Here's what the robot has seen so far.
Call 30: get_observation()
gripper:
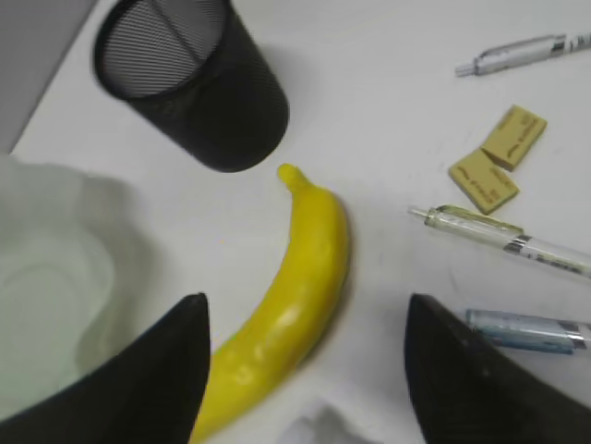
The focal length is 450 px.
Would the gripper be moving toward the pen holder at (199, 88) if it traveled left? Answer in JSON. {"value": true}
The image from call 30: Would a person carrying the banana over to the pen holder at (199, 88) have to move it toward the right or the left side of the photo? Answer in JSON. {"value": "left"}
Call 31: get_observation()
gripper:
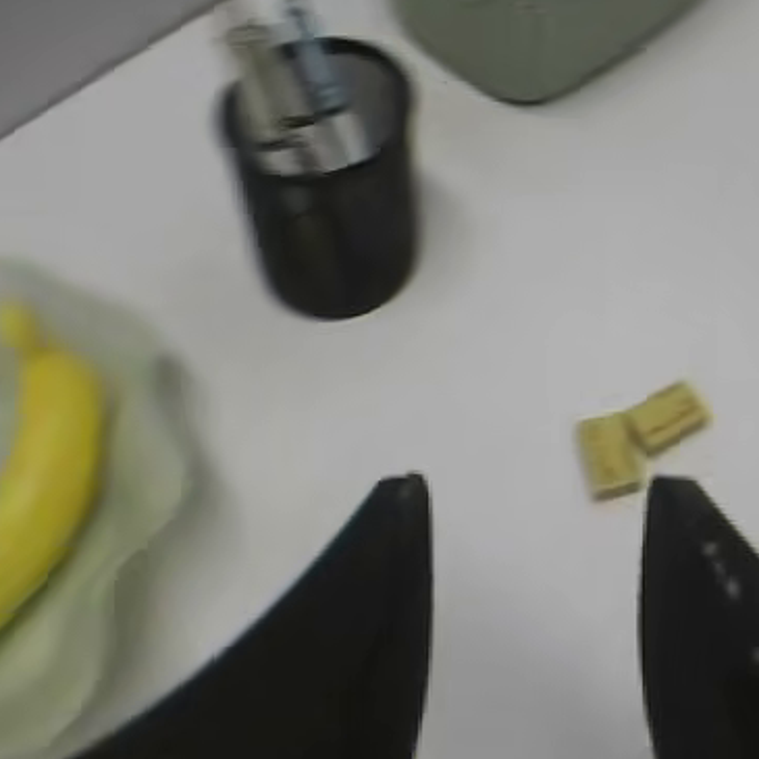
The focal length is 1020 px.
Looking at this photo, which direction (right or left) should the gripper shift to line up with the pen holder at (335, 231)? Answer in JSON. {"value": "left"}
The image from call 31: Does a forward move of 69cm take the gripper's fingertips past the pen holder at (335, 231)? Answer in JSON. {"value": true}
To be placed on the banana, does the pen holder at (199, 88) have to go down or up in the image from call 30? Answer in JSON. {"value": "down"}
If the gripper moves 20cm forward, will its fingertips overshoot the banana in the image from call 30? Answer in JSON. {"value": true}
